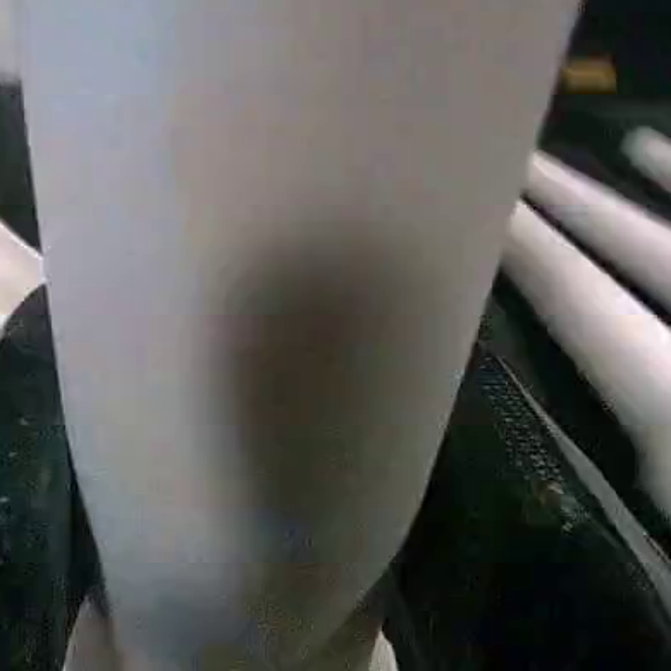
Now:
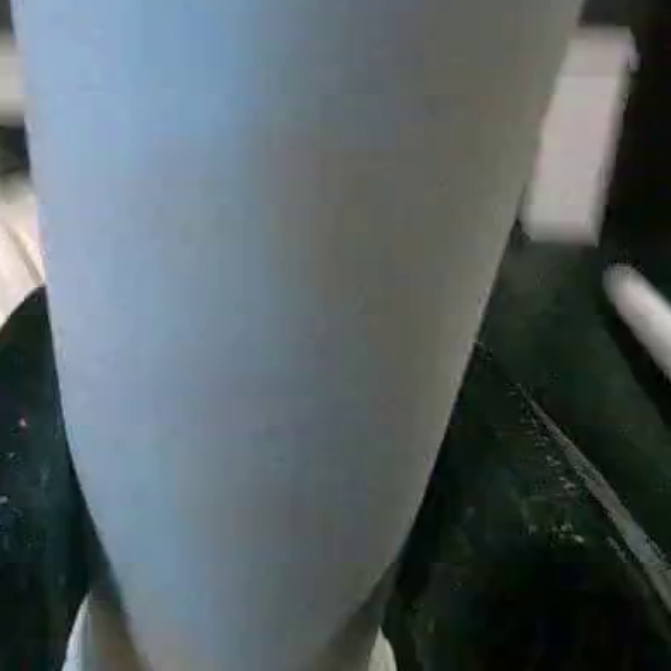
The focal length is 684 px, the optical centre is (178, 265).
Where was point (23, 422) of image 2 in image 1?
on the gripper
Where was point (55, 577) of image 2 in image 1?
on the gripper
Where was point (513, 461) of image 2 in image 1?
on the gripper
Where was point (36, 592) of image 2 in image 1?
on the gripper
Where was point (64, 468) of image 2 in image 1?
on the gripper
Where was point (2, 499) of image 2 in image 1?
on the gripper
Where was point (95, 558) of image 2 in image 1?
on the gripper
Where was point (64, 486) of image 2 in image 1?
on the gripper
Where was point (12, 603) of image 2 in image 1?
on the gripper
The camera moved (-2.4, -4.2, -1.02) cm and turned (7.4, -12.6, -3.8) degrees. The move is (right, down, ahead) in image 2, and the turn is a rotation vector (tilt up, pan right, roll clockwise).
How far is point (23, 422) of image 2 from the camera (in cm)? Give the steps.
Same point in image 1: it moves with the camera, so can't triangulate
Depth ≈ 6.7 cm
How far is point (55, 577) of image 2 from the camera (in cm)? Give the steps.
Same point in image 1: it moves with the camera, so can't triangulate
Depth ≈ 6.7 cm
